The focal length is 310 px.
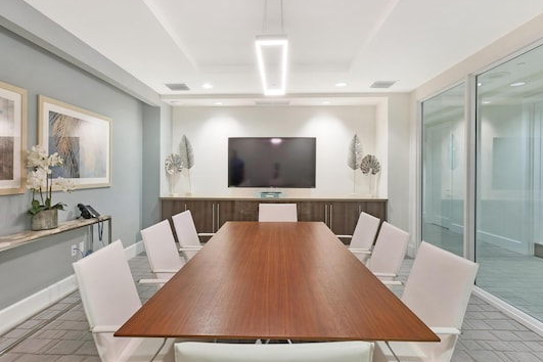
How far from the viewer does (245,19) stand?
3046mm

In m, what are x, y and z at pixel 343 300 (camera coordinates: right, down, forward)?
(0.31, 0.52, 1.36)

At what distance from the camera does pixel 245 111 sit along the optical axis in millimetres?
5702

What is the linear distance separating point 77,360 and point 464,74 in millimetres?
4616

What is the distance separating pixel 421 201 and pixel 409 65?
2.01 meters

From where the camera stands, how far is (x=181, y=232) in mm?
2954

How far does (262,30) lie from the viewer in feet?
10.7

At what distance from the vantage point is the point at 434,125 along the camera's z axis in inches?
178

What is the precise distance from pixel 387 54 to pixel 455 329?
3.06 metres

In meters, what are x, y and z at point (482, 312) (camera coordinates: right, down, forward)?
(2.01, 1.26, 3.02)

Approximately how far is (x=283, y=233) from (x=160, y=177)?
3.07 m

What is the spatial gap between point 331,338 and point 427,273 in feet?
2.96

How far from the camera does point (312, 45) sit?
11.9 ft

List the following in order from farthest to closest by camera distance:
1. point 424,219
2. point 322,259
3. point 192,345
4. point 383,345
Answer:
point 424,219 > point 322,259 > point 383,345 > point 192,345

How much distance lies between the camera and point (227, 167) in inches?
223

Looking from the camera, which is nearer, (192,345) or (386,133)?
(192,345)

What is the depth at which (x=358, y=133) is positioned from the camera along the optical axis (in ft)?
18.6

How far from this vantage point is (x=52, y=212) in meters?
2.76

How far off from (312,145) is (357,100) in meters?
1.04

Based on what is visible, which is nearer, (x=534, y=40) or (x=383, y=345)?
(x=383, y=345)

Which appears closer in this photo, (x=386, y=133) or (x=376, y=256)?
(x=376, y=256)

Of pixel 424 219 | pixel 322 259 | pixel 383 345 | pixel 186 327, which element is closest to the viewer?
pixel 186 327

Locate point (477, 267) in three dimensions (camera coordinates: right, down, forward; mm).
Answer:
(909, 384, 1408)
